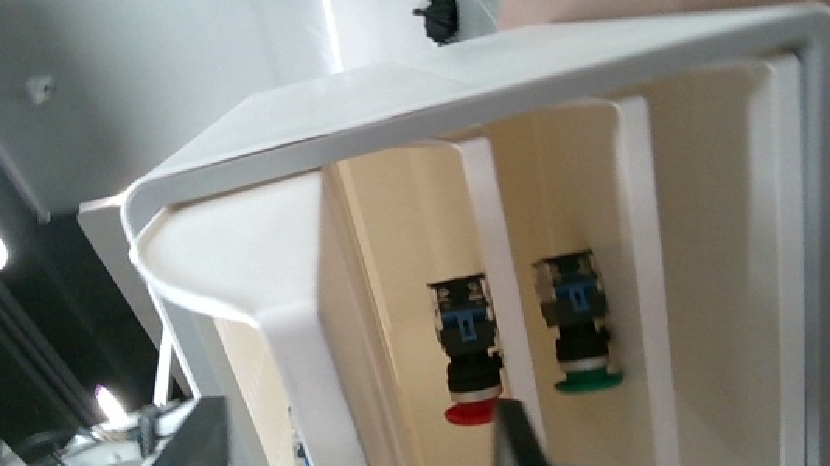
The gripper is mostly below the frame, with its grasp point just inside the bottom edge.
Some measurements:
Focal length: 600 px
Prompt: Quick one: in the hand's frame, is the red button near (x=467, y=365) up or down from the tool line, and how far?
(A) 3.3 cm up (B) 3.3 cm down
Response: B

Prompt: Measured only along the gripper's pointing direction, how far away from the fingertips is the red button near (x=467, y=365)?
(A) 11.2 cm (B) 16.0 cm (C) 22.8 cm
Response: B

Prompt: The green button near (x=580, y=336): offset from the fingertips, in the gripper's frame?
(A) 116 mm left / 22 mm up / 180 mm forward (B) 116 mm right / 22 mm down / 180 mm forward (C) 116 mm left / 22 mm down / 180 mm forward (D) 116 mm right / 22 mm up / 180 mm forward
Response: B

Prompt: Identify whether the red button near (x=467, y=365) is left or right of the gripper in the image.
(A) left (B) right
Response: B

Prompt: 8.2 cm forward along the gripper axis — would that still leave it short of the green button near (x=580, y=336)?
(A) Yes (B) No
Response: A

